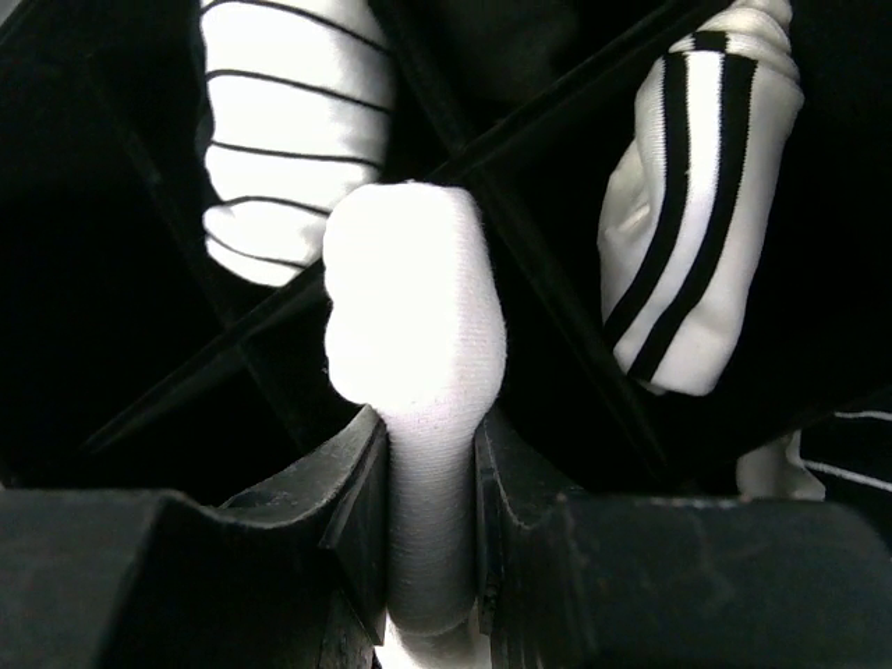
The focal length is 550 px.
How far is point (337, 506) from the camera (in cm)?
7.5
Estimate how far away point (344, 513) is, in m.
0.076
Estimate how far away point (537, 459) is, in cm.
9.5
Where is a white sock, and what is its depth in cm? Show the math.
Pixel: (416, 326)
Endpoints: (411, 183), (424, 633)
Apparent size = sqrt((424 - 411)^2 + (633 - 183)^2) = 450 px
True size: about 9.7 cm
Depth = focal length * true size / apparent size = 550 * 9.7 / 450 = 11.9 cm
